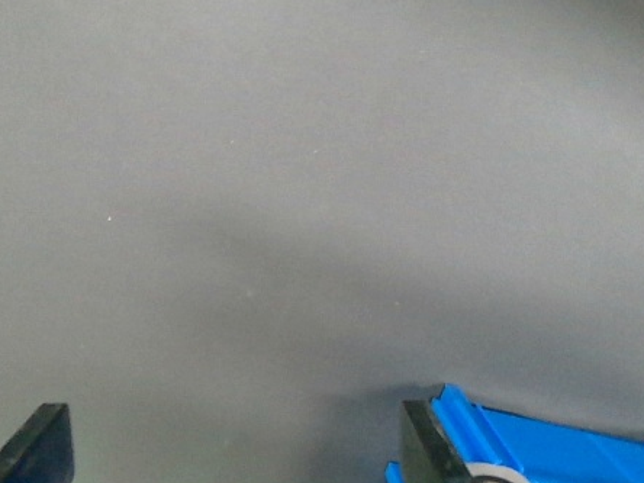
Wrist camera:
1. how far pixel (x=383, y=235) from pixel (x=496, y=473)
A. 22.3 centimetres
B. 45.3 centimetres
B
2. Which one is farther, camera-wise: pixel (x=383, y=235) or pixel (x=496, y=473)?
A. pixel (x=496, y=473)
B. pixel (x=383, y=235)
B
3. please estimate depth for pixel (x=290, y=282)
A. 83.6 centimetres
B. 41.0 centimetres
C. 119.4 centimetres
D. 58.5 centimetres
D
4. How far from the camera would you say pixel (x=395, y=358) is?
A. 31.7 centimetres
B. 63.1 centimetres
C. 125.6 centimetres
B
